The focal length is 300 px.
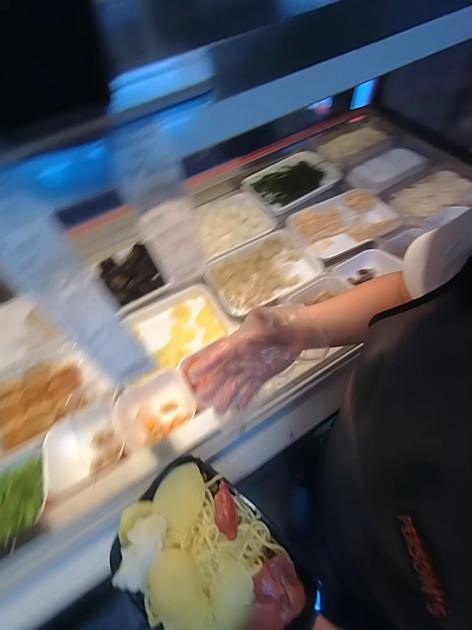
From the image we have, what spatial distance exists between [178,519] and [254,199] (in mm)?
861

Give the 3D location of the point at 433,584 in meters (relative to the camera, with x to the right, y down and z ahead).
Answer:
(0.142, 0.193, 0.212)

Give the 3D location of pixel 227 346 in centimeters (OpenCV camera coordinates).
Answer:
(-1.1, 4.0, 38.5)

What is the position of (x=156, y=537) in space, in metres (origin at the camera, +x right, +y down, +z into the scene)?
(-0.081, 0.224, 0.298)

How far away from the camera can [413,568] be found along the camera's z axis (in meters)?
0.225

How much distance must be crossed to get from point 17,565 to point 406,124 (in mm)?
1649

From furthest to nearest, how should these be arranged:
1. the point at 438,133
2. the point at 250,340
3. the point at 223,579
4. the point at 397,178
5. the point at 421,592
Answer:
the point at 438,133, the point at 397,178, the point at 250,340, the point at 223,579, the point at 421,592

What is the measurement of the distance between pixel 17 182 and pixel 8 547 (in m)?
0.520

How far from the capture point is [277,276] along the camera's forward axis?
81.8 centimetres

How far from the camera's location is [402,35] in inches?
12.26

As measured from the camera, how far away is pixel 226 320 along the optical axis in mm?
747

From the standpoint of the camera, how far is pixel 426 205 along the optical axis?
2.889 feet

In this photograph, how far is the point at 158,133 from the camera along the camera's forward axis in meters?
0.253

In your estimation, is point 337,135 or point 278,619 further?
point 337,135

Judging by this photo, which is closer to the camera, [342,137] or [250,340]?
[250,340]

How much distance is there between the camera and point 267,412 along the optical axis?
0.481 m

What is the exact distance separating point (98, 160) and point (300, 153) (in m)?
0.977

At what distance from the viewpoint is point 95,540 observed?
40.5 cm

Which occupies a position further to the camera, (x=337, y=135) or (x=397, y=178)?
(x=337, y=135)

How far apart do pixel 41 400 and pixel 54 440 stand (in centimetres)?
13.9

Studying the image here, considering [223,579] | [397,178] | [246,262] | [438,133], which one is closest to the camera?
[223,579]

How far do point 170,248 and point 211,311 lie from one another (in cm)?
46.2

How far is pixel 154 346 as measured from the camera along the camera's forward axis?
809mm
